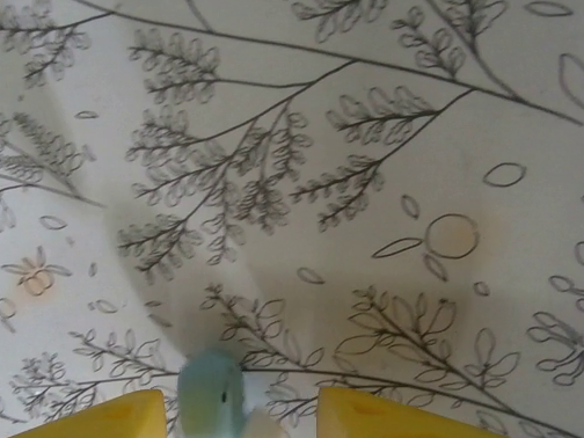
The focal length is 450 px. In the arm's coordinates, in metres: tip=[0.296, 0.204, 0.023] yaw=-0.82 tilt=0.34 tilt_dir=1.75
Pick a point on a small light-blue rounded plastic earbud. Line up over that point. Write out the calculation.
Small light-blue rounded plastic earbud: at (211, 380)
Where the gripper would land: (254, 382)
Offset right in the image ≈ -0.009 m
Offset up in the image ≈ 0.003 m
Image right, in the arm's axes = (cos(yaw), sin(yaw)) = (cos(-0.82), sin(-0.82)) = (0.682, -0.731)
Image up, in the arm's axes = (-sin(yaw), cos(yaw)) = (0.731, 0.682)
Move = offset right × image right + offset up × image up = -0.009 × (0.682, -0.731) + 0.003 × (0.731, 0.682) = (-0.004, 0.009) m
New position = tip + move = (0.296, 0.204) + (-0.004, 0.009) = (0.292, 0.213) m
Distance to move = √((-0.004)² + 0.009²) = 0.010 m
Already lined up (within 0.02 m)? 0.010 < 0.02, so yes
